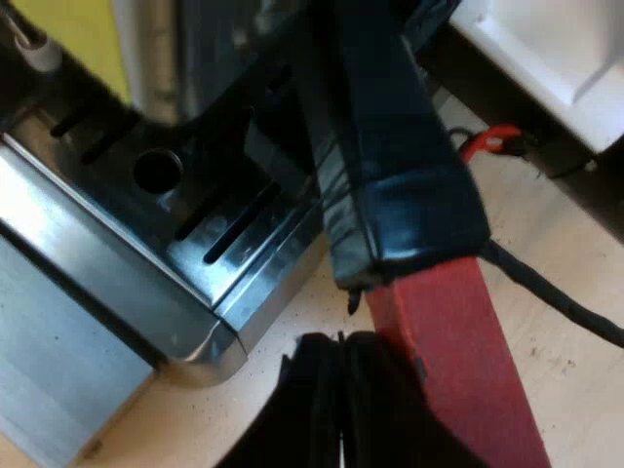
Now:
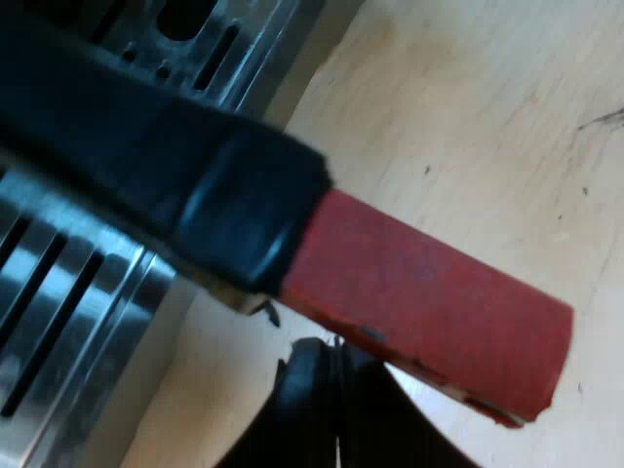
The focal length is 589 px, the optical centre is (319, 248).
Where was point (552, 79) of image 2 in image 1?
out of view
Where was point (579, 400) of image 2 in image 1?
out of view
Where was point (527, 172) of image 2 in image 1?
out of view
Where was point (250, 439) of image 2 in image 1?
on the gripper
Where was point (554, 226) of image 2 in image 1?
out of view
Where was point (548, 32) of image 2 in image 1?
out of view
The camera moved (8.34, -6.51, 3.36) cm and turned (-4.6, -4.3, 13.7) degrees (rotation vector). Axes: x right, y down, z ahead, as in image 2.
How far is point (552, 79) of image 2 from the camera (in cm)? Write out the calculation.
Same point in image 1: out of view, so can't triangulate
Depth by eye ≈ 33.4 cm
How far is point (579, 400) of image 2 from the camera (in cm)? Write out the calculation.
Same point in image 1: out of view, so can't triangulate
Depth by eye ≈ 29.0 cm
